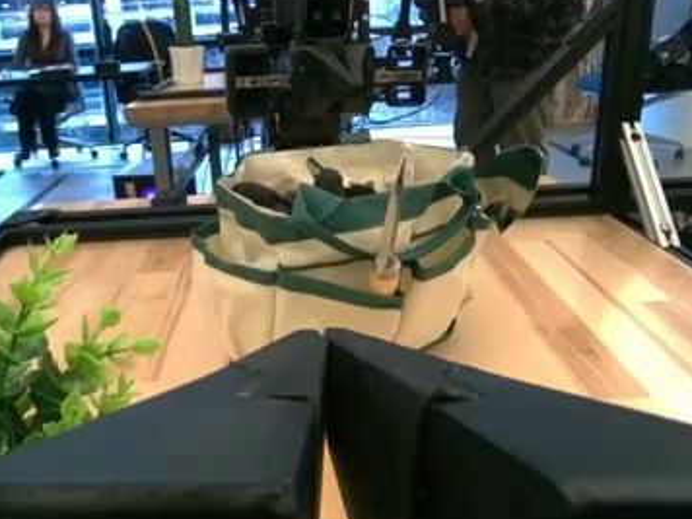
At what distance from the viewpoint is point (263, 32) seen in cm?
59.6

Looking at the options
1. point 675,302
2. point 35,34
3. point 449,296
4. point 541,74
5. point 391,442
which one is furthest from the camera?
point 35,34

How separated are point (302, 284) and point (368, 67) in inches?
10.30

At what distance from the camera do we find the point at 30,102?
4.05 metres

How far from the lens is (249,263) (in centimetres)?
38.8

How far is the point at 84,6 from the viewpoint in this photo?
4121 millimetres

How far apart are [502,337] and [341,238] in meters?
0.20

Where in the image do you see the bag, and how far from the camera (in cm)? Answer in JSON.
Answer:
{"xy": [348, 249], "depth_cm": 37.1}

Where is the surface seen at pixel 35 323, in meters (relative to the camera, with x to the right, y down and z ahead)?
(-0.113, 0.023, 0.216)

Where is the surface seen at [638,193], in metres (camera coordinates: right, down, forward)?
(0.320, -0.074, 0.741)

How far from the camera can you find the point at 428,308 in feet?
1.42

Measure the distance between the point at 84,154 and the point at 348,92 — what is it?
4.27m

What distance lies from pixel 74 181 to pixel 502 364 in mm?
4034

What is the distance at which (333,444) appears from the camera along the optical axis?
0.297 ft

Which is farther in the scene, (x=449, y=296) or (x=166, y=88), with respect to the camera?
(x=166, y=88)

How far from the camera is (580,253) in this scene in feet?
2.23

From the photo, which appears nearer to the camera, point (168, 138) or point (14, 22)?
point (168, 138)

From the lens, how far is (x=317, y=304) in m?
0.39
